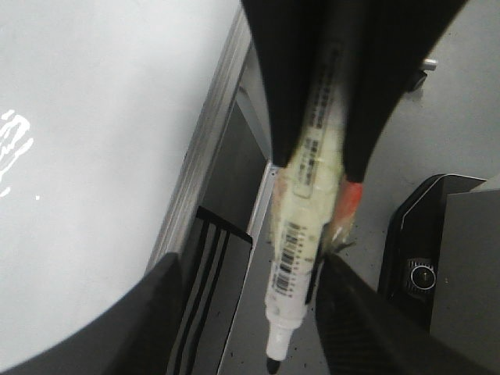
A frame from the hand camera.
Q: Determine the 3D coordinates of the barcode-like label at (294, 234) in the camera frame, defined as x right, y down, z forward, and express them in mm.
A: (13, 19, 117)
